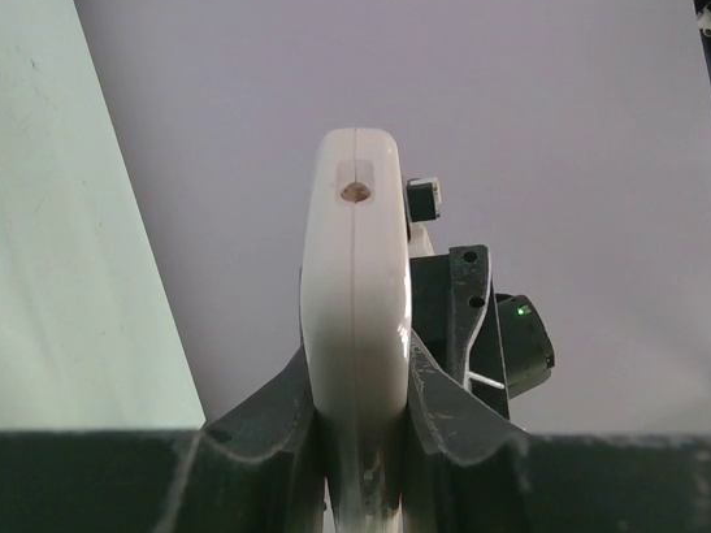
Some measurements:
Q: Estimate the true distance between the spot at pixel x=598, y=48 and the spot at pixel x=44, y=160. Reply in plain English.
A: The spot at pixel x=598, y=48 and the spot at pixel x=44, y=160 are 0.785 m apart.
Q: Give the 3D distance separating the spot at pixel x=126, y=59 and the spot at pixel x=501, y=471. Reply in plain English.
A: Taking depth into account, the spot at pixel x=126, y=59 and the spot at pixel x=501, y=471 are 0.863 m apart.
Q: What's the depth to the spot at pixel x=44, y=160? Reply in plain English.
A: The photo places the spot at pixel x=44, y=160 at a depth of 0.500 m.
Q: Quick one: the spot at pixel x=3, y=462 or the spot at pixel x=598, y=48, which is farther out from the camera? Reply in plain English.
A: Between the spot at pixel x=598, y=48 and the spot at pixel x=3, y=462, the one lying at greater depth is the spot at pixel x=598, y=48.
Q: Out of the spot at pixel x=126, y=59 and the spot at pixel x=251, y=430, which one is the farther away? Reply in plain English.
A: Comparing the spot at pixel x=251, y=430 and the spot at pixel x=126, y=59, the more distant object is the spot at pixel x=126, y=59.
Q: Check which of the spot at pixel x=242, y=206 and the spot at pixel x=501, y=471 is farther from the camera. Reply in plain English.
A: Out of the spot at pixel x=242, y=206 and the spot at pixel x=501, y=471, the one further from the camera is the spot at pixel x=242, y=206.
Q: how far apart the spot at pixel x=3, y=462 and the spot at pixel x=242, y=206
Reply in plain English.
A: A string stretched from the spot at pixel x=3, y=462 to the spot at pixel x=242, y=206 would measure 0.773 m.
